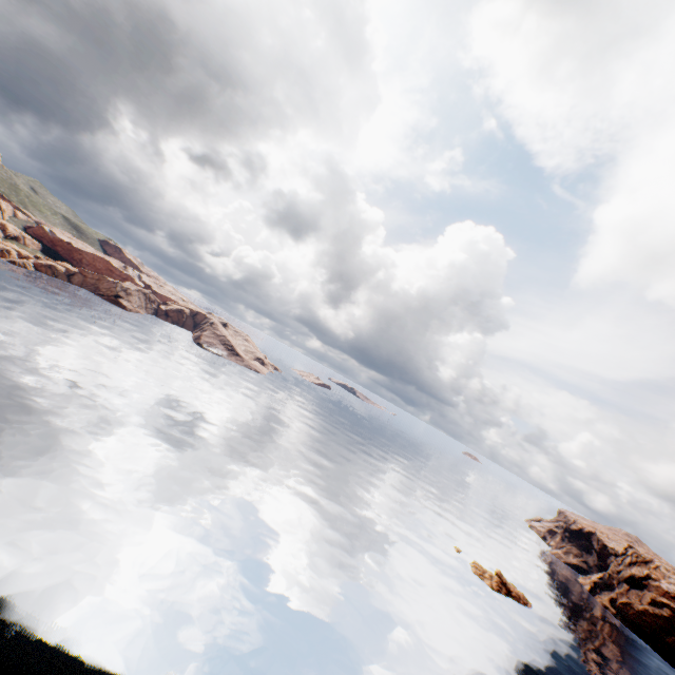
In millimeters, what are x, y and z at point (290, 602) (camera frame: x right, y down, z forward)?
(-4174, 23590, 30016)

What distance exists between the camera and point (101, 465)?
113 ft

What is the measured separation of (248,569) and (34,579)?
16.1 m

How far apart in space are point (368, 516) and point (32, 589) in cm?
4630

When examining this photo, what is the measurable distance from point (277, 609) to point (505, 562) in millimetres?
63897

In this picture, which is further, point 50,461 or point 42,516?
point 50,461

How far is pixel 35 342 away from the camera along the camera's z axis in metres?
54.5

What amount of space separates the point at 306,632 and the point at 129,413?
36.1 metres

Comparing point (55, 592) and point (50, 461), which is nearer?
point (55, 592)

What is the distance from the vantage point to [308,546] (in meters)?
39.6

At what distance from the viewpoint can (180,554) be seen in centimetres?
2884

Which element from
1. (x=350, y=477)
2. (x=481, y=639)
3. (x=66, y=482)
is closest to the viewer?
(x=66, y=482)

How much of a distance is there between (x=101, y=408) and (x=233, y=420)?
26194 mm

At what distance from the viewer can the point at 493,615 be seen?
154 ft

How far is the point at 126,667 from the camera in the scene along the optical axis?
754 inches

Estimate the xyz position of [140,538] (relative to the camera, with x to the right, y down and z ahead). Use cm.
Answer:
(-1646, 1682, 2825)

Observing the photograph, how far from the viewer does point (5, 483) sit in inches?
1043

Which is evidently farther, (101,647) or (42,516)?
(42,516)

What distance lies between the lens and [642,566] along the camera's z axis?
246 feet

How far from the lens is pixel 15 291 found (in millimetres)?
74188

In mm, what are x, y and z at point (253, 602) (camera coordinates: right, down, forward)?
(-6945, 21969, 27953)

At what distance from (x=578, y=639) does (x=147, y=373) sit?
87803mm

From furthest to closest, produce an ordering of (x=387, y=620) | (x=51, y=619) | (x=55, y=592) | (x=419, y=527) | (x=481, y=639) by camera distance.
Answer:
(x=419, y=527) → (x=481, y=639) → (x=387, y=620) → (x=55, y=592) → (x=51, y=619)
